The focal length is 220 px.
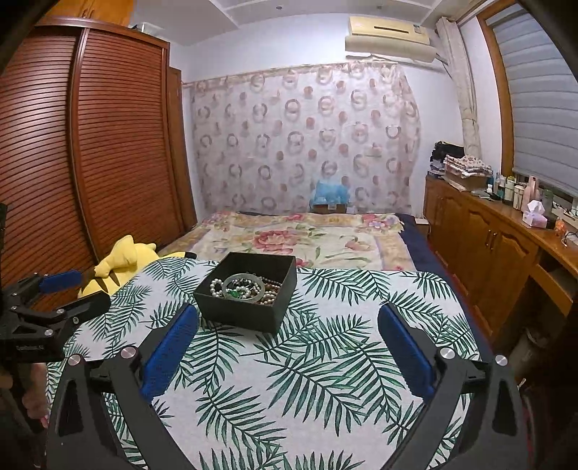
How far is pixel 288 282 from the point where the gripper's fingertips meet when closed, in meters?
0.21

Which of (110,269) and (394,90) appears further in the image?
(394,90)

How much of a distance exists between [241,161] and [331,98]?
1.09 m

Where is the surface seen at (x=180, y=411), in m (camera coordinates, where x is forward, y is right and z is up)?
(0.183, -0.126, -0.196)

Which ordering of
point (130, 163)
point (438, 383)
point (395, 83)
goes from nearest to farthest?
point (438, 383)
point (130, 163)
point (395, 83)

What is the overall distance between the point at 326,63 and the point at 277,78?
0.50m

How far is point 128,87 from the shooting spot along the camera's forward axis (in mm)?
745

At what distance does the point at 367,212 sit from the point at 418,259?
1.23 m

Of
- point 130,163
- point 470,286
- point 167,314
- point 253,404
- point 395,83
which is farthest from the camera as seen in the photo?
point 395,83

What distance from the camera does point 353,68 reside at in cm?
153.9

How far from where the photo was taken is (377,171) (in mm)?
1921

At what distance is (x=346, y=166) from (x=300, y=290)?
188.9 centimetres

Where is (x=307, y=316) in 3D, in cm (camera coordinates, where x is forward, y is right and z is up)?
(32.4, 3.1, -10.9)

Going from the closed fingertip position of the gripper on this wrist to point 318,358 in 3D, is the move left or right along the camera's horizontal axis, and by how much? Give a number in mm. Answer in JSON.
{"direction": "right", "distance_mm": 38}

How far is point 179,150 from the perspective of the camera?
2.00 meters

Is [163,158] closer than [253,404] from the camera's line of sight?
No

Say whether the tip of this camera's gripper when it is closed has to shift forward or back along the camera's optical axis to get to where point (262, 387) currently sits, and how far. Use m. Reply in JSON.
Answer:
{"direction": "forward", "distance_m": 0.093}

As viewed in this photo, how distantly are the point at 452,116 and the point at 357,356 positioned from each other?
2.43m

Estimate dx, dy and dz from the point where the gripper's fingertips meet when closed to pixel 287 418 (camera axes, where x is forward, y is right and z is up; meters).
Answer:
(0.054, -0.001, -0.148)

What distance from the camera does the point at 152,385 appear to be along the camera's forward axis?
6.0 cm

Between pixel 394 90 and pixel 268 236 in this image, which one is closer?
pixel 268 236

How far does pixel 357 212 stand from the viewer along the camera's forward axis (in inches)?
83.58

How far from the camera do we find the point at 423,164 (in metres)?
1.80

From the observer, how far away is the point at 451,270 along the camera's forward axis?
4.547 ft

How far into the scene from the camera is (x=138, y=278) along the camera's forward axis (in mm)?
442

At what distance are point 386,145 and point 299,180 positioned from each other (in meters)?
0.93

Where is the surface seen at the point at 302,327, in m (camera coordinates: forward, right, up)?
(0.305, 0.022, -0.120)
